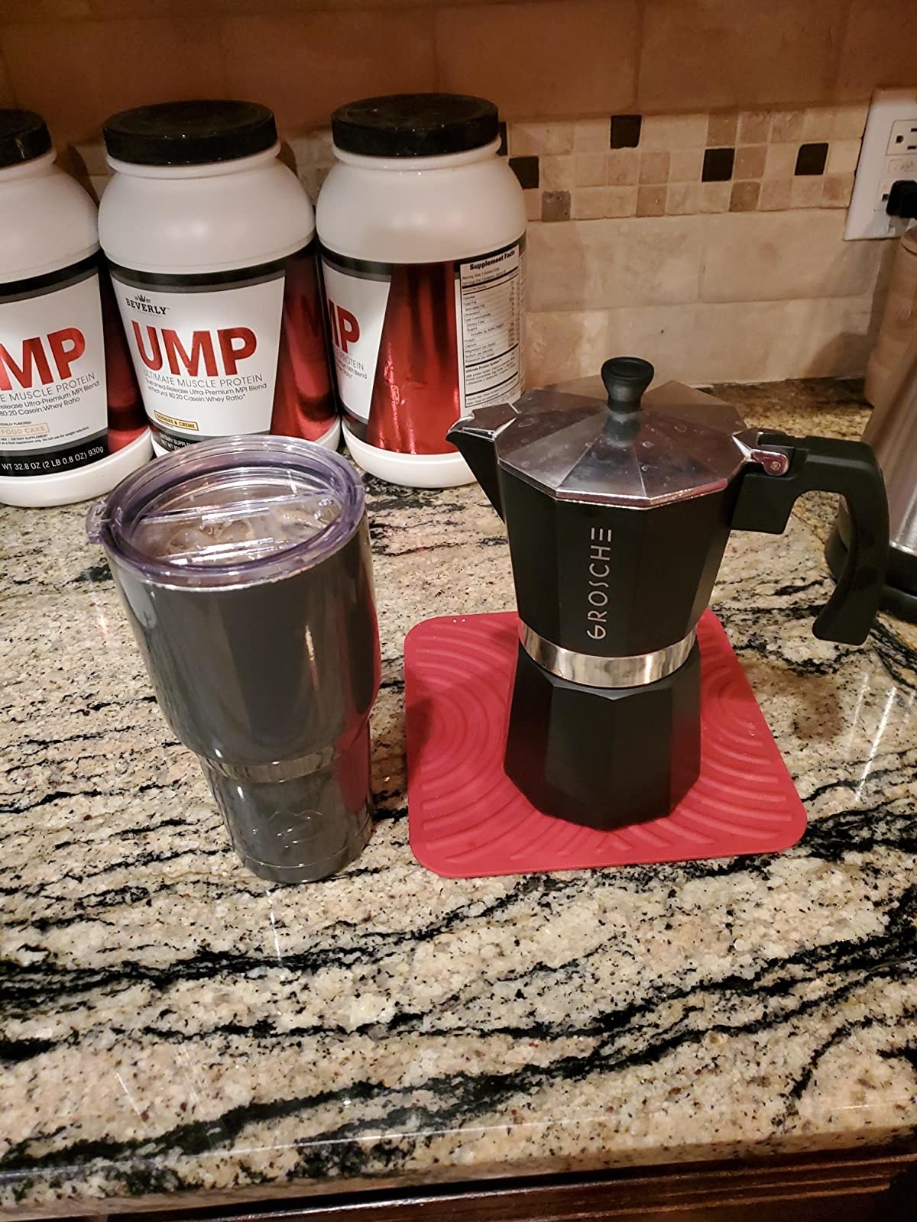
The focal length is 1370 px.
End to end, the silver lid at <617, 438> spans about 112 millimeters.
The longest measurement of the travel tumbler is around 179 millimeters.
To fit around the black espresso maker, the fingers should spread 186 millimeters.
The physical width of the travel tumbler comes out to 93 millimeters.
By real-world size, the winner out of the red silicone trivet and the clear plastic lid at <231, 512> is the red silicone trivet.
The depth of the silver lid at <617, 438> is 552 millimeters.
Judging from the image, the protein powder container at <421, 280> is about 226 millimeters long.
